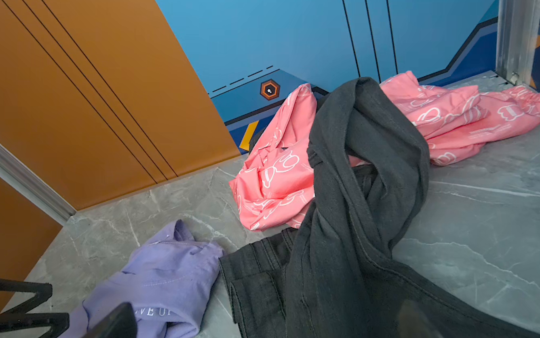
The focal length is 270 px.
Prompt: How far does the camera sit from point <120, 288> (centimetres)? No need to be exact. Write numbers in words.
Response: forty centimetres

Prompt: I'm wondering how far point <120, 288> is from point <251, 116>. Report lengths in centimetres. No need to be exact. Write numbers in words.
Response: forty-one centimetres

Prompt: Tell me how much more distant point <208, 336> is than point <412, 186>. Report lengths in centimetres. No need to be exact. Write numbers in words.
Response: eight centimetres

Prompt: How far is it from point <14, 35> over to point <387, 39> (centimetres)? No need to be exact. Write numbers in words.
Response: seventy-six centimetres

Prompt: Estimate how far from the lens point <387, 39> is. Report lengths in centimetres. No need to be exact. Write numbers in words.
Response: fifty-three centimetres

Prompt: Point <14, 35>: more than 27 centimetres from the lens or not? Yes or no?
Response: yes

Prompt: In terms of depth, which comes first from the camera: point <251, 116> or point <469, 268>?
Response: point <469, 268>

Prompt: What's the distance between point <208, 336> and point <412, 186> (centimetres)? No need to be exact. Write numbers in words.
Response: thirty-two centimetres

